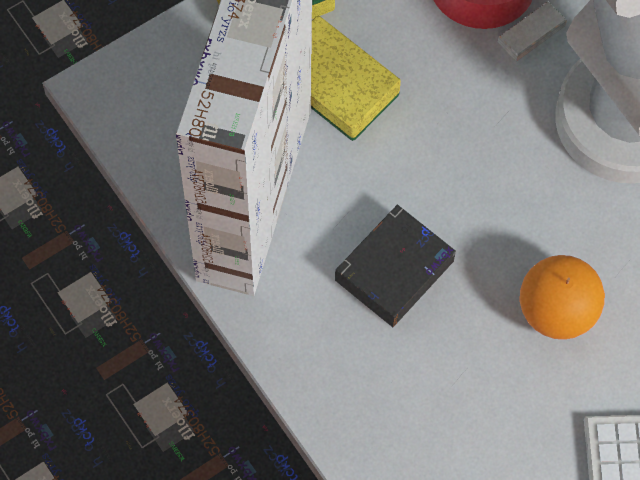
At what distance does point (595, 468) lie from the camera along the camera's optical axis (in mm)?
1709

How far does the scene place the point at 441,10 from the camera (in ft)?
6.257

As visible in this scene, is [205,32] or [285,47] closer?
[285,47]

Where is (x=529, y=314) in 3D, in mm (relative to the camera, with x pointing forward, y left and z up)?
(1733, -194, -69)

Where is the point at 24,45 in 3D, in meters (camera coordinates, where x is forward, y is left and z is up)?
(2.671, 0.421, 0.277)

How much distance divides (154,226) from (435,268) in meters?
0.276

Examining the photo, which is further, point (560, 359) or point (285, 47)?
point (560, 359)

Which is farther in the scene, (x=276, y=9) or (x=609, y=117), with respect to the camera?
(x=609, y=117)

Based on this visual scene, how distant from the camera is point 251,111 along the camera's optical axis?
150.3 centimetres

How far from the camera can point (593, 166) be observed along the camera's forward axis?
1.822m

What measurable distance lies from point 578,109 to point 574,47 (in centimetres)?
9.7

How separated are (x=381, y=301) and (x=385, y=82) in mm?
230

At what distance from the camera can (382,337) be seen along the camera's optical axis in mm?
1771

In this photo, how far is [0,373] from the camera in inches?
97.60

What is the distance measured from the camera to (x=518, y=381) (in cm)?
175.5

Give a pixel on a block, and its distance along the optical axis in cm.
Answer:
[532, 31], 188.4 cm

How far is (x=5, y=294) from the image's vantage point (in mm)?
2523

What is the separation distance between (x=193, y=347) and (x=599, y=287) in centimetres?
88.3
